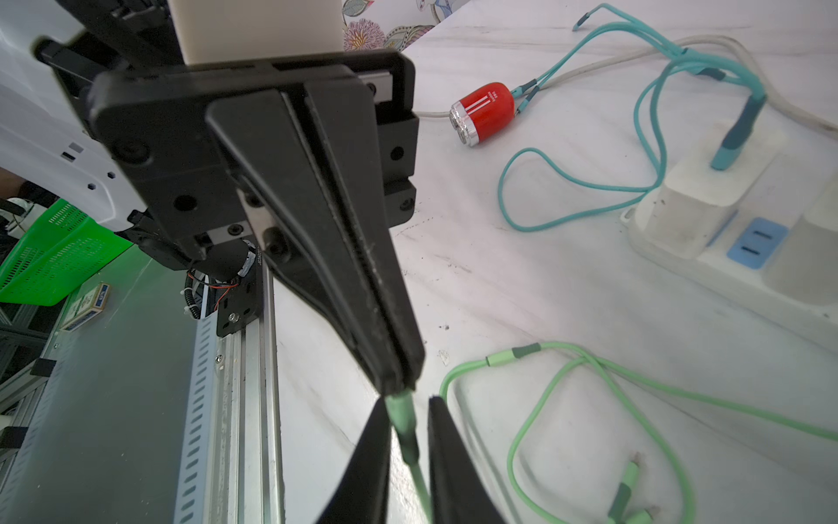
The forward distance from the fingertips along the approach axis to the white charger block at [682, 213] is 10 cm.
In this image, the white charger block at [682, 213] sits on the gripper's right.
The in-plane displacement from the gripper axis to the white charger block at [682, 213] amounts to 16 cm to the right and 3 cm up.
